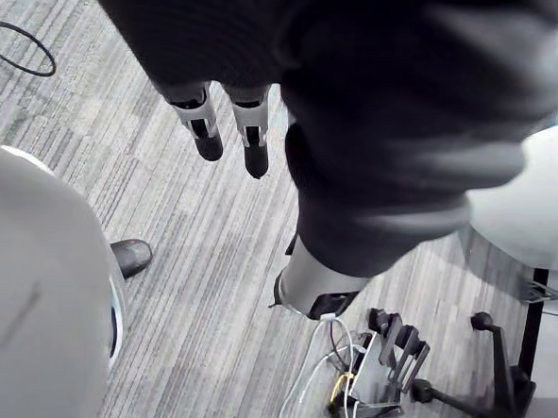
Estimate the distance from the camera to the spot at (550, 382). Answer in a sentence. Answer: The camera depth at the spot at (550, 382) is 99.4 centimetres.
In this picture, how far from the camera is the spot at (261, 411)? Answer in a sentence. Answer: The photo places the spot at (261, 411) at a depth of 65.7 centimetres.
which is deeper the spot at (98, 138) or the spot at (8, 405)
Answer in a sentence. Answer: Between the spot at (98, 138) and the spot at (8, 405), the object deeper in the scene is the spot at (98, 138).
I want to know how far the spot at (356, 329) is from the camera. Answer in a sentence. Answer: The camera sees the spot at (356, 329) at a depth of 77.9 centimetres.
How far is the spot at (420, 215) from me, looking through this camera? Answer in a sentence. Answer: The spot at (420, 215) sits 7.0 centimetres from the camera.
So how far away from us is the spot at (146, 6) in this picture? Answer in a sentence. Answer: From the lens, the spot at (146, 6) is about 6.8 centimetres away.
